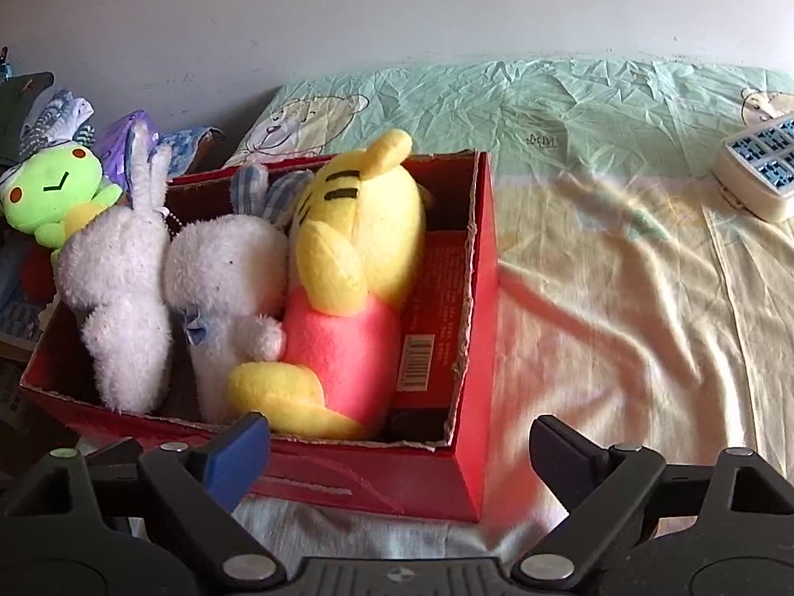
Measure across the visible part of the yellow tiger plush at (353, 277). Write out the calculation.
Actual size ~ 15.5 cm
Endpoints: (292, 434), (409, 136)
Size in the image = sqrt((409 - 292)**2 + (434 - 136)**2) = 320 px
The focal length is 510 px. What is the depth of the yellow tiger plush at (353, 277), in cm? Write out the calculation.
Depth = focal length * actual size / size in the image = 510 * 15.5 / 320 = 24.7 cm
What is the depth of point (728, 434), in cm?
27.6
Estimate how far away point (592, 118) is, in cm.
49.8
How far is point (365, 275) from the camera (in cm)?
24.5
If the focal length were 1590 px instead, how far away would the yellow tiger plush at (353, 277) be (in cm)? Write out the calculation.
Depth = focal length * actual size / size in the image = 1590 * 15.5 / 320 = 77.0 cm
